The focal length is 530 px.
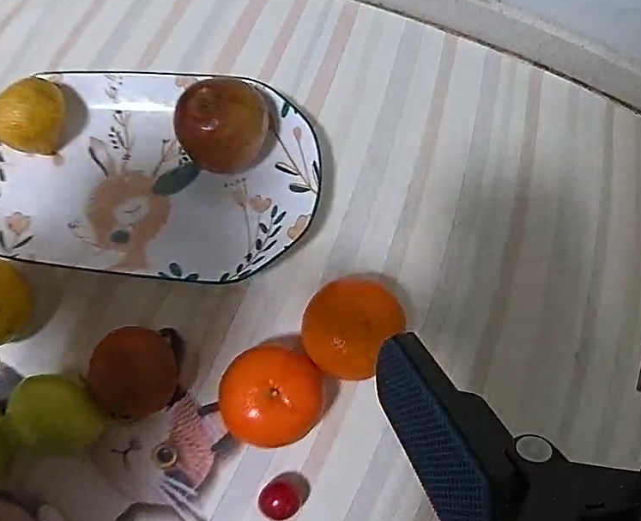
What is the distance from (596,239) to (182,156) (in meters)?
0.338

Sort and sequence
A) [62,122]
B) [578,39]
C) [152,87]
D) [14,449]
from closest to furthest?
1. [14,449]
2. [62,122]
3. [152,87]
4. [578,39]

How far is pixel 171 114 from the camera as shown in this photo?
1.242 ft

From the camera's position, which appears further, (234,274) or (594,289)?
(594,289)

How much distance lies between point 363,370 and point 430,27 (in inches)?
12.06

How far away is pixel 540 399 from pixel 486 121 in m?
0.220

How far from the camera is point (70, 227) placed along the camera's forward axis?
0.345m

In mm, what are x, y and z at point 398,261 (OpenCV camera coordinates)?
(55, 1, 373)

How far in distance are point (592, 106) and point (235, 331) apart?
37.3 cm

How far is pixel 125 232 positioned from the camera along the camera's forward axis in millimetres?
350

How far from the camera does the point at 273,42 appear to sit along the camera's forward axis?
0.419m

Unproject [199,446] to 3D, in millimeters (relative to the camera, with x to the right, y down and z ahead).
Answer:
(-72, 121, 322)

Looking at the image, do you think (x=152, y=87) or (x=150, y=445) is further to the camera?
(x=152, y=87)

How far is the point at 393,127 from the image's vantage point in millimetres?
405

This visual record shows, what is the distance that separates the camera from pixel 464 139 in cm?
40.8

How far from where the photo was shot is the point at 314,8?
1.423ft

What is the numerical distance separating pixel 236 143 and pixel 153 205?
79 mm

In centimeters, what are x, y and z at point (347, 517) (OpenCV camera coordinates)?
(2.6, 16.7, 32.0)

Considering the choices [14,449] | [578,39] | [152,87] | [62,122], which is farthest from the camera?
[578,39]

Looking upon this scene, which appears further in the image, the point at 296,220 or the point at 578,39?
the point at 578,39

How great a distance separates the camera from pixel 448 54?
0.433m

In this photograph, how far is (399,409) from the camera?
110 mm

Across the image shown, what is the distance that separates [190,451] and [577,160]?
37.6 centimetres
